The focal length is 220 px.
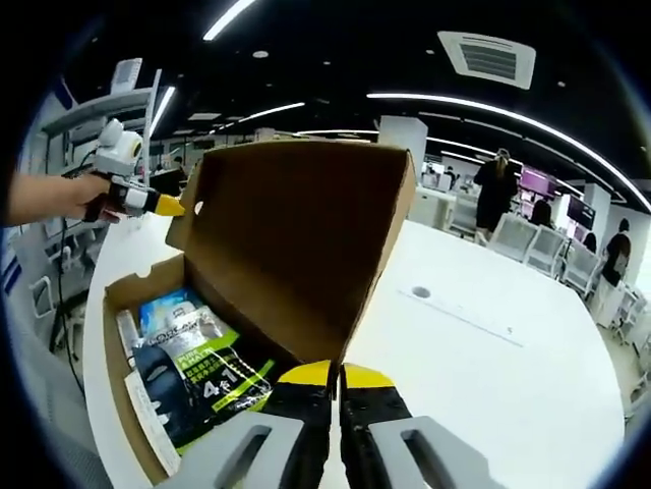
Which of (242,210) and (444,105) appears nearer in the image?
(242,210)

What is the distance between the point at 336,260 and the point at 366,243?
0.03 metres

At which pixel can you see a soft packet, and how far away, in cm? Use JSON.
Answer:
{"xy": [198, 367], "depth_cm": 14.6}

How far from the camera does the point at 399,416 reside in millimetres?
61

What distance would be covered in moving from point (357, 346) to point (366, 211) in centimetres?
20.8

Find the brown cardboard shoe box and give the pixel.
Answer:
(117, 306)

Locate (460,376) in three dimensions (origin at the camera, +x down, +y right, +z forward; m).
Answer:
(0.157, 0.171, 0.229)

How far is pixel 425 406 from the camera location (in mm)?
192

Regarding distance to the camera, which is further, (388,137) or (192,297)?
(388,137)

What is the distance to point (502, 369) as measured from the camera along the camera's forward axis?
0.749 feet

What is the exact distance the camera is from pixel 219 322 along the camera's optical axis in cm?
20.9

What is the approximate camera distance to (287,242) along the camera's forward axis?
6.76 inches

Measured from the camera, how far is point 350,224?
142mm

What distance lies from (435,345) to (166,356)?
0.34m

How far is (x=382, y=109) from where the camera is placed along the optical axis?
170.41 inches

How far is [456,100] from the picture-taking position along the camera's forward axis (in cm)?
250.5

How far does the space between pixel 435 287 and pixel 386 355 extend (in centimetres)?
24.1

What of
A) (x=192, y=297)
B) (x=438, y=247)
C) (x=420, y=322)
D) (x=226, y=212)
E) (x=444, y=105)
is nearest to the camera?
(x=226, y=212)

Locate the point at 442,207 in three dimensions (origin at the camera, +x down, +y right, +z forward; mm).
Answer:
(-806, 1588, 2830)
